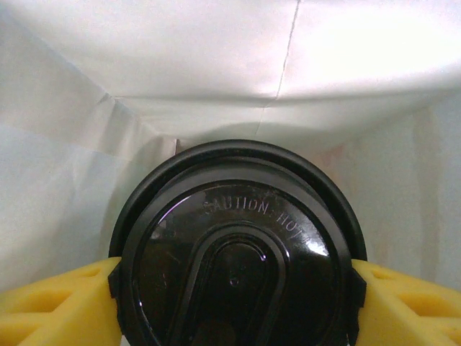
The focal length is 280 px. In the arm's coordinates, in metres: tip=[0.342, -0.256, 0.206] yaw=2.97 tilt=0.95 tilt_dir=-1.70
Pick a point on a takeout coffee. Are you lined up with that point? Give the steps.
Takeout coffee: pixel (234, 252)
Going straight down, the gripper lands at: (234, 275)
Error right in the image ≈ 0.001 m
Error up in the image ≈ 0.004 m
Image right, in the arm's axes = (cos(yaw), sin(yaw)) = (cos(2.97), sin(2.97)) = (-0.985, 0.171)
Image up, in the arm's axes = (-sin(yaw), cos(yaw)) = (-0.171, -0.985)
Move = error right × image right + error up × image up = 0.001 × (-0.985, 0.171) + 0.004 × (-0.171, -0.985) = (-0.002, -0.004) m
Goal = tip + move = (0.342, -0.256) + (-0.002, -0.004) = (0.340, -0.260) m
Length of the move = √((-0.002)² + (-0.004)²) = 0.004 m
Lined up (within 0.02 m)? 0.004 < 0.02, so yes
